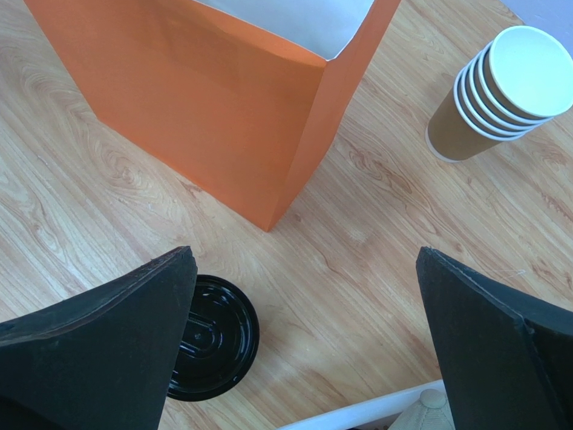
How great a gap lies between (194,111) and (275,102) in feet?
0.253

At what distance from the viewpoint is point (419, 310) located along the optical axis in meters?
0.400

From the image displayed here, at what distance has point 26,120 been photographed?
40.0 cm

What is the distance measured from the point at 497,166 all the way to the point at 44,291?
19.72 inches

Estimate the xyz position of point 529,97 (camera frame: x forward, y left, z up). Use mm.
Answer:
(315, -205, 99)

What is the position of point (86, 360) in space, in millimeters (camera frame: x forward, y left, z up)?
(81, 40, -29)

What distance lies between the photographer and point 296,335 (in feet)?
1.240

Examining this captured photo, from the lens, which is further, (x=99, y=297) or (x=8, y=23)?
(x=8, y=23)

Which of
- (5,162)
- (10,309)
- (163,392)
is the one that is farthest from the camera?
(5,162)

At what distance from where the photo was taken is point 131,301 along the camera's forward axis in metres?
0.100

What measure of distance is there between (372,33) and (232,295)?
8.32 inches

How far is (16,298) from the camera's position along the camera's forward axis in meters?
0.356

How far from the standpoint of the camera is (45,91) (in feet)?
1.348

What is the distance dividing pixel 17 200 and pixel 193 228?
0.164 meters

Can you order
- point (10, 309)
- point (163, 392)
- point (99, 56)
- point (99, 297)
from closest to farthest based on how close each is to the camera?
1. point (99, 297)
2. point (163, 392)
3. point (99, 56)
4. point (10, 309)

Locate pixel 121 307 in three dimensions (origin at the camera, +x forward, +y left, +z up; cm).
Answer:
(9.5, 3.9, -2.2)

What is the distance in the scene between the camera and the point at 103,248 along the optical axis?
377 millimetres

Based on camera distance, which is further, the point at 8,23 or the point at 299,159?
the point at 8,23

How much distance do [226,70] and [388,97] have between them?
0.331m

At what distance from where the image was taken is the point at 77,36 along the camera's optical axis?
0.244m

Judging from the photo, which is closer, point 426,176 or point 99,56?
point 99,56

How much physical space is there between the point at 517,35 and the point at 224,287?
0.333 meters

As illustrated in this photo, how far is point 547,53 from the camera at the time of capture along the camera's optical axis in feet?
1.084
